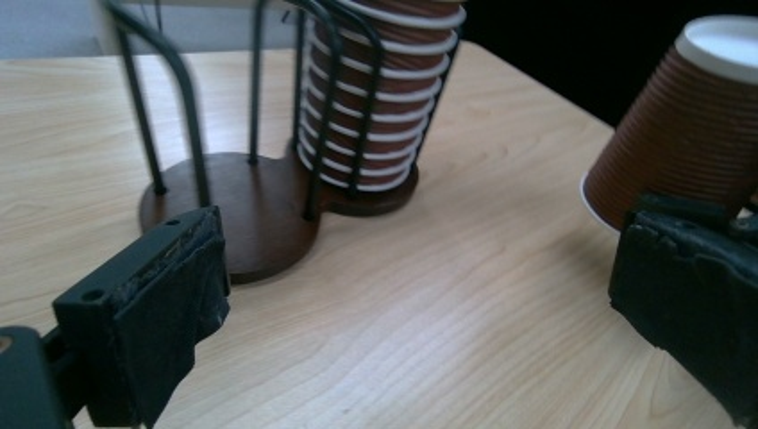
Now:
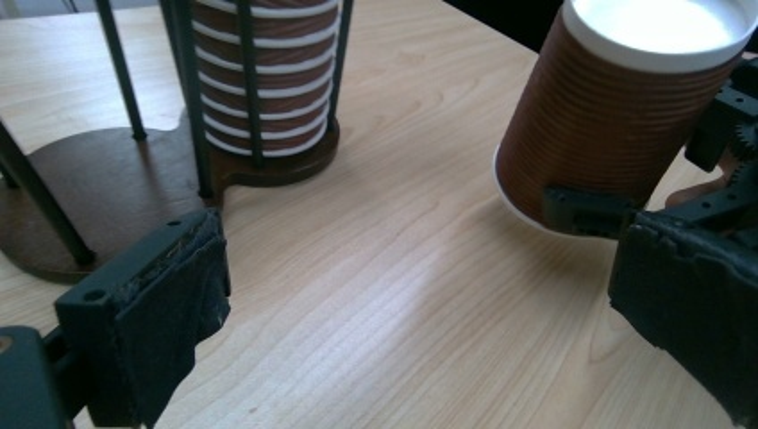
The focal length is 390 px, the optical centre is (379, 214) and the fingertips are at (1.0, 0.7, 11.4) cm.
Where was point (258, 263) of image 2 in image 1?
[348, 283]
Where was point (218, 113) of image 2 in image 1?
[326, 148]
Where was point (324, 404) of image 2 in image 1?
[407, 416]
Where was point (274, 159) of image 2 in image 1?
[365, 193]
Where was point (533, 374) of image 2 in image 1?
[596, 418]
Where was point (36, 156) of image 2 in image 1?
[171, 171]
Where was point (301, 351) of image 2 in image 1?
[386, 365]
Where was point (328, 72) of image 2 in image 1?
[421, 123]
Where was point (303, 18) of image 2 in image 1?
[416, 79]
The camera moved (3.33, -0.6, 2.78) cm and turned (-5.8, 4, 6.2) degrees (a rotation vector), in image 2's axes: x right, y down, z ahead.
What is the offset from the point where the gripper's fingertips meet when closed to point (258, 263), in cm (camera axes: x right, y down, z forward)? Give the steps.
Match in image 1: (348, 283)
Lens distortion: small
Corrected for the turn = (348, 283) rotated by (5.8, -4, -6.2) degrees = (327, 248)
Parallax in x = 327 − 258 = 69 px
Pixels from centre = 327 − 379 = -52 px
Depth = (focal length × move right − pixels from centre × move ahead) ÷ parallax = (390 × 3.33 − (-52) × 2.78) ÷ 69 = (1298.7 − (-144.56)) ÷ 69 = 1443.26 ÷ 69 = 20.9 cm
Right of the camera = (x − centre x) × depth ÷ focal length = (258 − 379) × 20.9 ÷ 390 = -6.5 cm
Down from the camera = (y − centre y) × depth ÷ focal length = (263 − 214) × 20.9 ÷ 390 = 2.6 cm
From the fingertips = (right, down, depth) − fingertips = (-6.5, 2.6, 20.9) − (1.0, 0.7, 11.4) = (-7.5, 1.9, 9.5) cm
Between the fingers? no
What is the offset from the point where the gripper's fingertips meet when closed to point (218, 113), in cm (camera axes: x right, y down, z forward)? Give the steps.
Match in image 1: (326, 148)
Lens distortion: small
Corrected for the turn = (326, 148) rotated by (5.8, -4, -6.2) degrees = (287, 113)
Parallax in x = 287 − 218 = 69 px
Pixels from centre = 287 − 379 = -92 px
Depth = (focal length × move right − pixels from centre × move ahead) ÷ parallax = (390 × 3.33 − (-92) × 2.78) ÷ 69 = (1298.7 − (-255.76)) ÷ 69 = 1554.46 ÷ 69 = 22.5 cm
Right of the camera = (x − centre x) × depth ÷ focal length = (218 − 379) × 22.5 ÷ 390 = -9.3 cm
Down from the camera = (y − centre y) × depth ÷ focal length = (113 − 214) × 22.5 ÷ 390 = -5.8 cm
From the fingertips = (right, down, depth) − fingertips = (-9.3, -5.8, 22.5) − (1.0, 0.7, 11.4) = (-10.3, -6.5, 11.1) cm
Between the fingers? no
